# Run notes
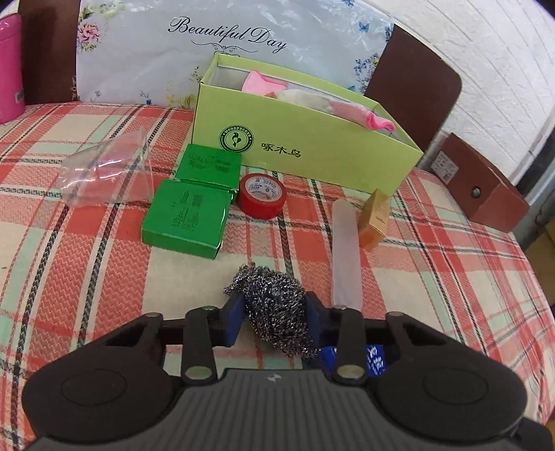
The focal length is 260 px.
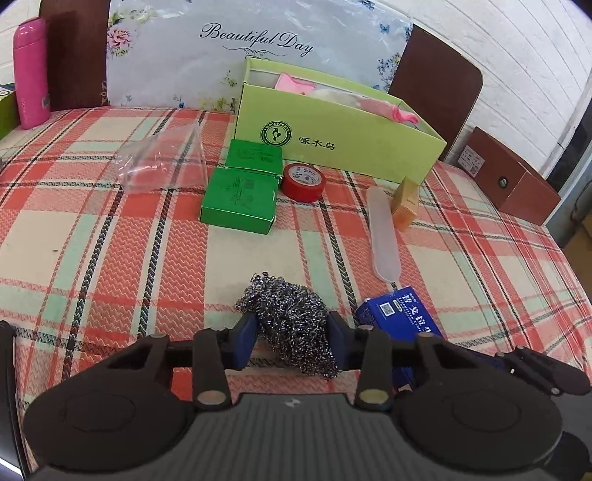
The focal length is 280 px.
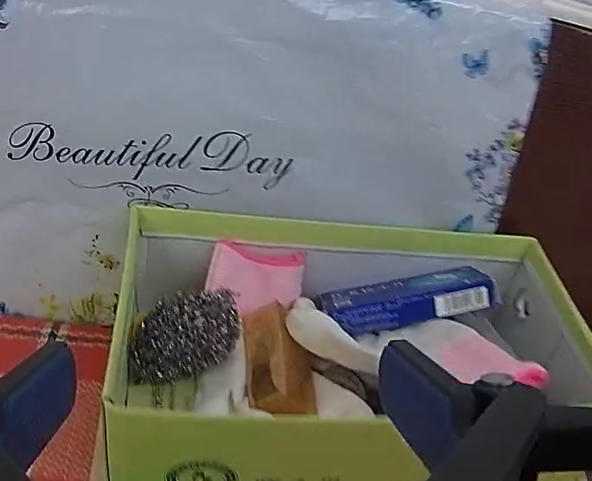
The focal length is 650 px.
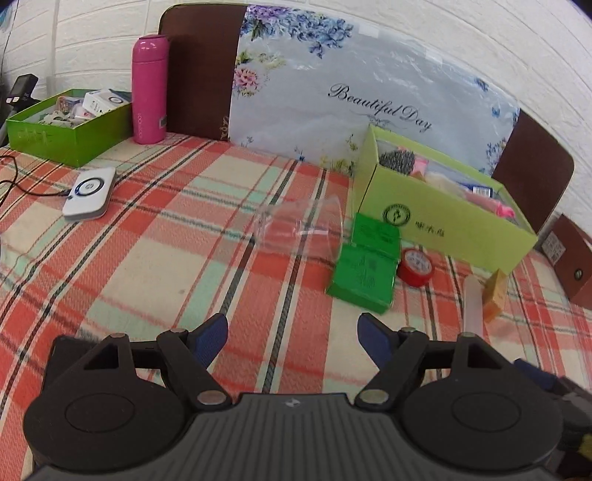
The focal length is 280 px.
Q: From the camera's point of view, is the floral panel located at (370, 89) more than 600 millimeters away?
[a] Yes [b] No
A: b
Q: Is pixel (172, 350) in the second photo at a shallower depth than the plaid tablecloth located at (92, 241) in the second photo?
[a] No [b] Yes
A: b
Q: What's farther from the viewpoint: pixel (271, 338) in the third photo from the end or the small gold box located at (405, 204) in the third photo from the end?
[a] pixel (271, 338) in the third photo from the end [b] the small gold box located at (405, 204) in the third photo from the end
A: b
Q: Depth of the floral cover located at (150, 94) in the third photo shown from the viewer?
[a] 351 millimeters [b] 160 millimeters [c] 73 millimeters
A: a
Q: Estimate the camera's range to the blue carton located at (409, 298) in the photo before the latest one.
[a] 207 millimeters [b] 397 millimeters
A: b
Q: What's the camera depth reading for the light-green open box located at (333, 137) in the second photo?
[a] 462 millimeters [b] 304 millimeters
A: b
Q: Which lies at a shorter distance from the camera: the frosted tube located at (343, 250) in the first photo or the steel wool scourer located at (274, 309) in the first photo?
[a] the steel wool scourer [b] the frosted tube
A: a
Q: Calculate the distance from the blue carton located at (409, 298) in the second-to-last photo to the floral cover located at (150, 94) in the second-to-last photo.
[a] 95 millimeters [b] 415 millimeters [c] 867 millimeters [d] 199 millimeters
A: d
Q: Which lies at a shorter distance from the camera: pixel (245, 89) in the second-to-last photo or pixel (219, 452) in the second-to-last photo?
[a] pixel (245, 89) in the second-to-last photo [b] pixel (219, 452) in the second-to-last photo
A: b
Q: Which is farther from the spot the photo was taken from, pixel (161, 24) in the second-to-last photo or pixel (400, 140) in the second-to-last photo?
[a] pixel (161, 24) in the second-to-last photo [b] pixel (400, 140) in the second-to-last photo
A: b
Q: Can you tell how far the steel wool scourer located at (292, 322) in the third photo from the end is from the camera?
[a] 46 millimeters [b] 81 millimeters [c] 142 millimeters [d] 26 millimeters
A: c
